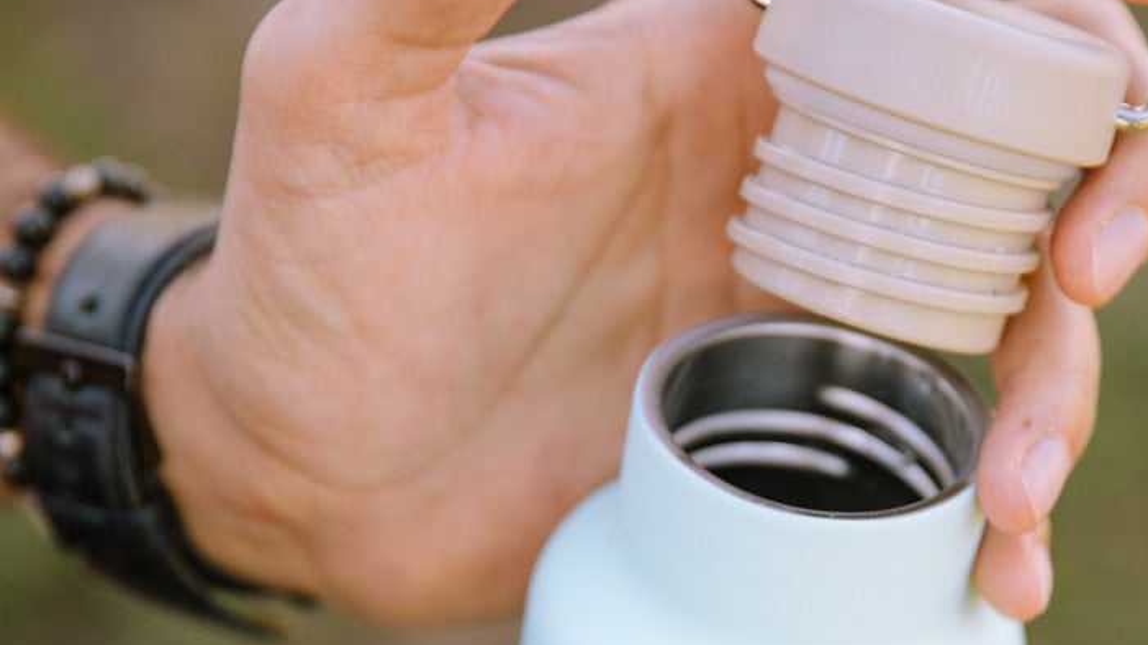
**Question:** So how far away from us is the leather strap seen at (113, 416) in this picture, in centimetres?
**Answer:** About 45.1 cm

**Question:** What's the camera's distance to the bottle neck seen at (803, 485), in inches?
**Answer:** About 15.5 in

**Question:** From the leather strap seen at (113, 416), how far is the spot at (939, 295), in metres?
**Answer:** About 0.171 m

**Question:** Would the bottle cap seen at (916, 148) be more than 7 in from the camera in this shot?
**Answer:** Yes

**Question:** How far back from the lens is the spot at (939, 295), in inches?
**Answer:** About 13.8 in

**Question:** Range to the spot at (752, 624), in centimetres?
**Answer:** About 35.5 cm

